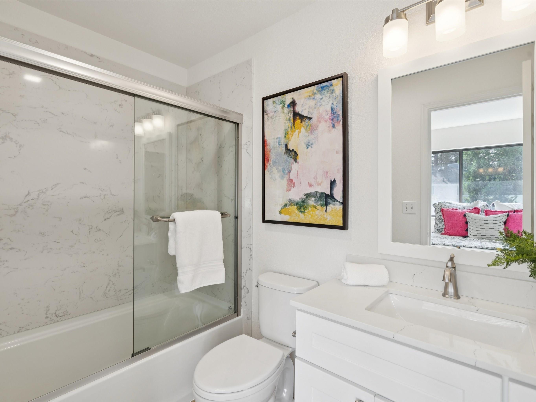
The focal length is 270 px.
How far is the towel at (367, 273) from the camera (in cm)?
125.7
